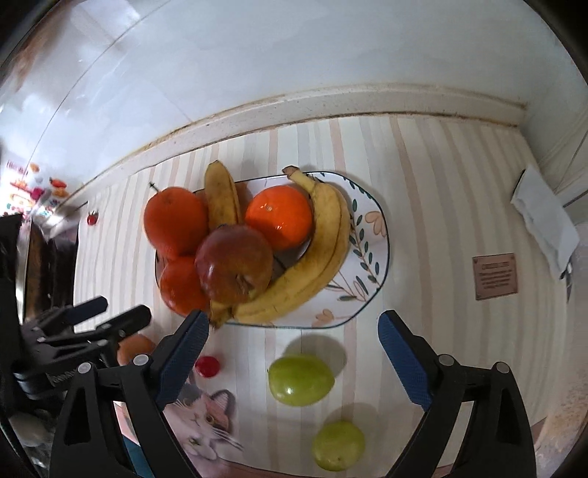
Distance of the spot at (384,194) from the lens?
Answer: Looks like 0.235 m.
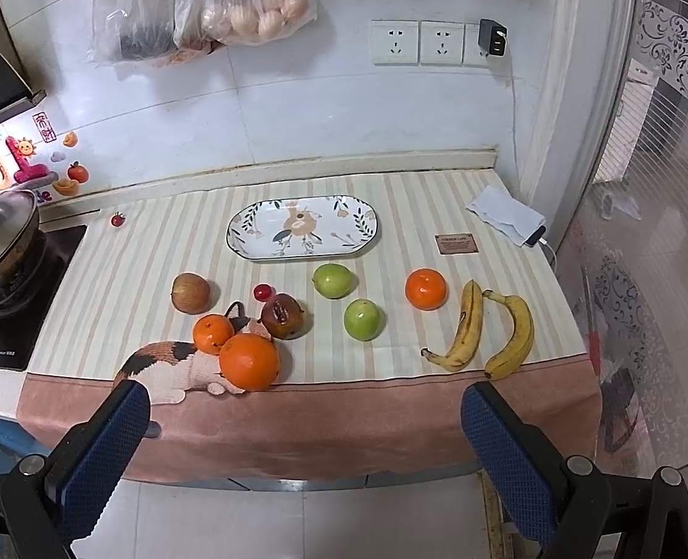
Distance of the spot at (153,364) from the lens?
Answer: Looks like 0.536 m.
